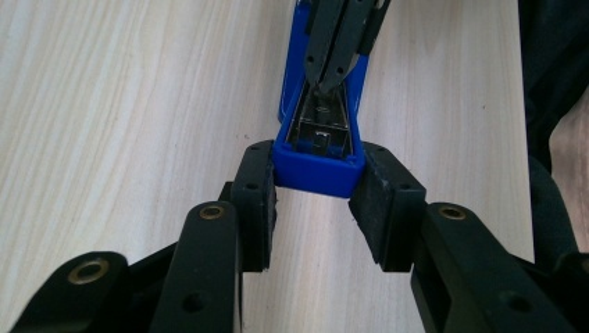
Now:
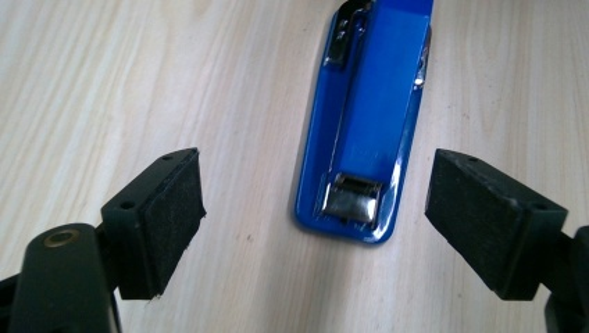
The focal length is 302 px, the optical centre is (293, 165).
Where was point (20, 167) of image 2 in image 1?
[62, 95]
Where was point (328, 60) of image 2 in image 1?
[300, 1]
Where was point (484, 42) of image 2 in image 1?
out of view
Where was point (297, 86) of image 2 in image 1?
[278, 25]
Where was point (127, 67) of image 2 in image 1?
[141, 17]
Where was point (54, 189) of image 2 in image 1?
[91, 110]
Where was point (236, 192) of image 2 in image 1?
[234, 104]
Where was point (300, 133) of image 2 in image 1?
[282, 60]
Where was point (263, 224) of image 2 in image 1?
[256, 126]
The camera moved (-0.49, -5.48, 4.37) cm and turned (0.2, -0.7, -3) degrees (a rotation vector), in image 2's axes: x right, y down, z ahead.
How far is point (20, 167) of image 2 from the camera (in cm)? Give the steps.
Same point in image 1: (62, 95)
Lens distortion: small
Corrected for the turn = (62, 95) rotated by (-0.2, 0.7, 3) degrees = (72, 85)
Parallax in y = 85 - 167 = -82 px
Pixels from centre = 85 - 165 = -80 px
Depth = (focal length × move down - pixels from centre × move ahead) / parallax = (302 × (-5.48) - (-80) × 4.37) / (-82) = (-1654.96 - (-349.6)) / (-82) = -1305.36 / (-82) = 15.9 cm
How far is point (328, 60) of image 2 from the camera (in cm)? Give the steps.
Same point in image 1: (300, 1)
Lens distortion: small
Corrected for the turn = (300, 1) rotated by (-0.2, 0.7, 3) degrees = (312, 3)
Parallax in y = 3 - 60 = -57 px
Pixels from centre = 3 - 165 = -162 px
Depth = (focal length × move down - pixels from centre × move ahead) / parallax = (302 × (-5.48) - (-162) × 4.37) / (-57) = (-1654.96 - (-707.94)) / (-57) = -947.02 / (-57) = 16.6 cm
